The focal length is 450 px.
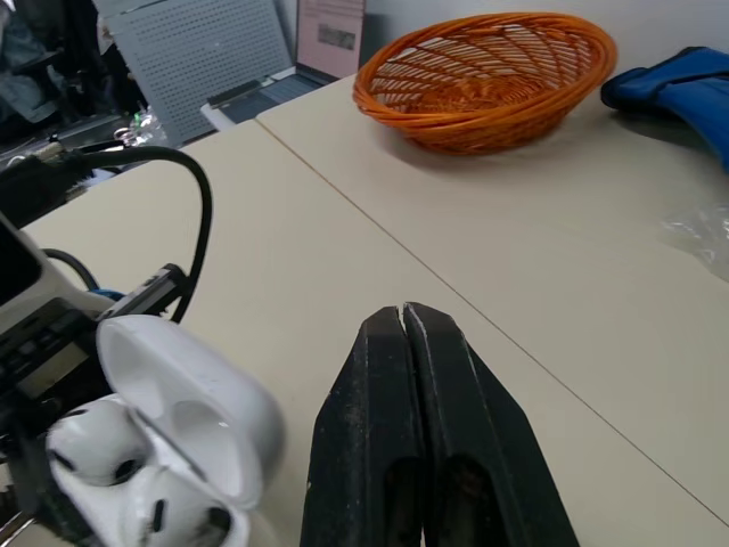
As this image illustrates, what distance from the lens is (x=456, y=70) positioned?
1.899ft

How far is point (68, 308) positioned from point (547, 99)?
1.311 feet

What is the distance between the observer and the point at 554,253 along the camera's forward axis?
1.186 ft

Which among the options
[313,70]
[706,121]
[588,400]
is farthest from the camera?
[313,70]

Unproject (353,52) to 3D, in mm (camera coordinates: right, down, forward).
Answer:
(-27, -464, 920)

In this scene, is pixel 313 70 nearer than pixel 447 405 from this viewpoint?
No

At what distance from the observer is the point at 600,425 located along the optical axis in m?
0.260

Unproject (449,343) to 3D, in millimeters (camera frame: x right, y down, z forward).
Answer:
(14, 11, 75)

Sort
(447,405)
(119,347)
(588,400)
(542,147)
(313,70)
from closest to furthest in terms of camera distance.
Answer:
1. (447,405)
2. (119,347)
3. (588,400)
4. (542,147)
5. (313,70)

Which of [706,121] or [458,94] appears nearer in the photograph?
[706,121]

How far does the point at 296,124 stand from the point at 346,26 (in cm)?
44.2

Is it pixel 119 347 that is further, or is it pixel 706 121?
pixel 706 121

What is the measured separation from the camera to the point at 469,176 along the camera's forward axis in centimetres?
45.4

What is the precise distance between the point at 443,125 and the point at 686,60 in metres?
0.256

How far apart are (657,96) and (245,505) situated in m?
0.482

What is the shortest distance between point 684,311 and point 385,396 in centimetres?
32.0

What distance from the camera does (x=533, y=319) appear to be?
0.320 meters

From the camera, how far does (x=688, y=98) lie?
37.9 cm

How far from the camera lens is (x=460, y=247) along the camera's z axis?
1.265 ft

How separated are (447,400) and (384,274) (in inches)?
12.45

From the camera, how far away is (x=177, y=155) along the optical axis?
0.204m

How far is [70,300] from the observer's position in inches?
6.57

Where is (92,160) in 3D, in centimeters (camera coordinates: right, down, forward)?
(-9.8, -4.1, 15.8)
